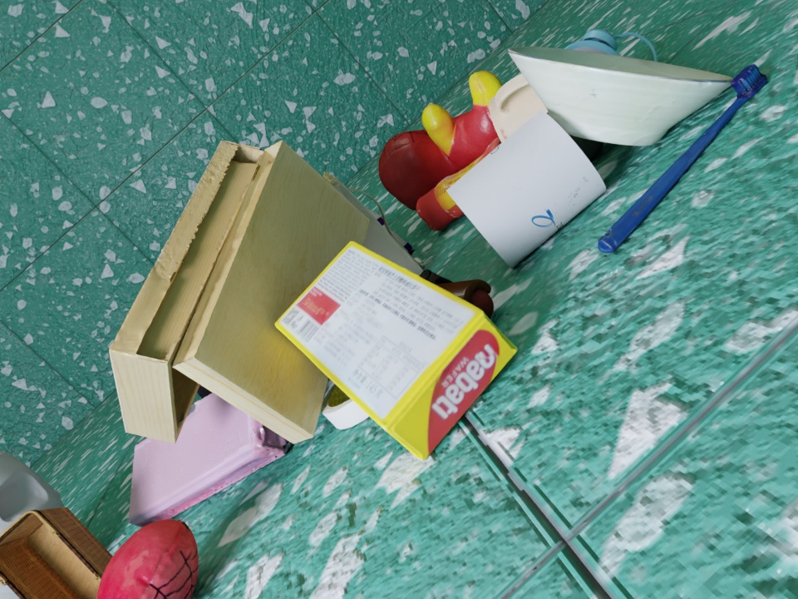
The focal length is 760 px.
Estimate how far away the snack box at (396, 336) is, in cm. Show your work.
Edge pixels: (321, 272), (471, 406)
Real size ~ 14.0 cm
Apparent size = sqrt((471 - 321)**2 + (406 - 272)**2) = 201 px
Distance from the camera = focal length * real size / apparent size = 760 * 14.0 / 201 = 52.9 cm
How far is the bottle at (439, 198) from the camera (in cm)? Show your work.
Edge pixels: (416, 210), (499, 141)
Real size ~ 12.8 cm
Apparent size = sqrt((499 - 416)**2 + (210 - 141)**2) = 108 px
Distance from the camera = focal length * real size / apparent size = 760 * 12.8 / 108 = 90.1 cm
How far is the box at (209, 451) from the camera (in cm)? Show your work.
Edge pixels: (128, 520), (279, 435)
Real size ~ 16.9 cm
Apparent size = sqrt((279 - 128)**2 + (520 - 435)**2) = 173 px
Distance from the camera = focal length * real size / apparent size = 760 * 16.9 / 173 = 74.2 cm
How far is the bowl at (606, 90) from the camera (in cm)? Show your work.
Edge pixels: (508, 50), (730, 85)
Real size ~ 18.0 cm
Apparent size = sqrt((730 - 508)**2 + (85 - 50)**2) = 225 px
Distance from the camera = focal length * real size / apparent size = 760 * 18.0 / 225 = 60.8 cm
